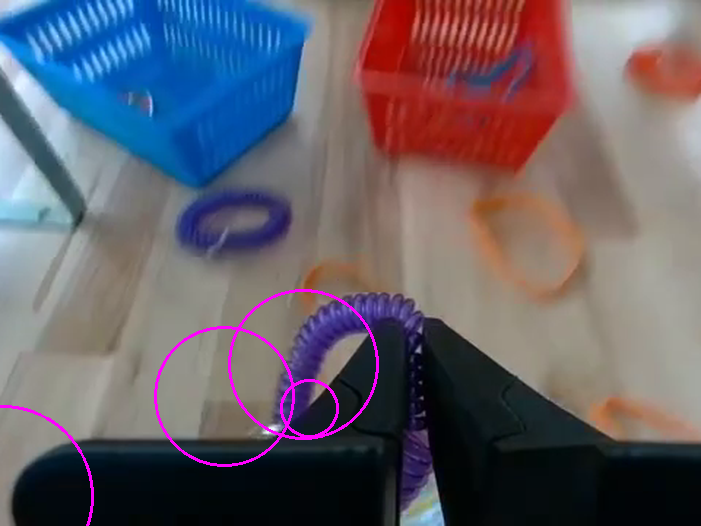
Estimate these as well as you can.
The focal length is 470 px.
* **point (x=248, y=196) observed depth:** 26.8 cm
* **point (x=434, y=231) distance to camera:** 25.6 cm
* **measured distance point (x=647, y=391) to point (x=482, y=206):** 12.2 cm
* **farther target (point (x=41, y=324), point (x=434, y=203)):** point (x=434, y=203)
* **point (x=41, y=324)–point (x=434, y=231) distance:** 20.0 cm
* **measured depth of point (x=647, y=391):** 20.2 cm
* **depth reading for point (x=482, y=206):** 26.6 cm
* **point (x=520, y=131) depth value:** 25.2 cm
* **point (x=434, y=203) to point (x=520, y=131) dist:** 6.0 cm
